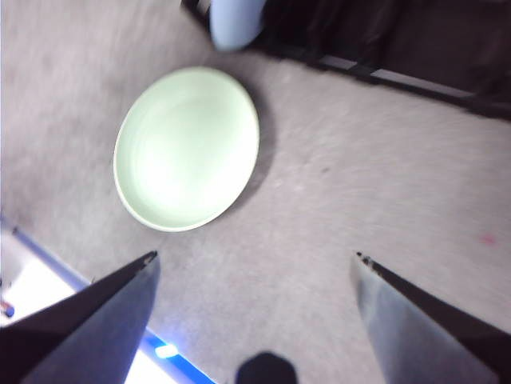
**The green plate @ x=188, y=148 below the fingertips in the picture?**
No.

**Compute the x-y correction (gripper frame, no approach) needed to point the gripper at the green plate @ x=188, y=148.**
3.6 inches left, 1.6 inches down.

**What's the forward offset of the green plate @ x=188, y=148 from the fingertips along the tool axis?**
About 12.8 inches.

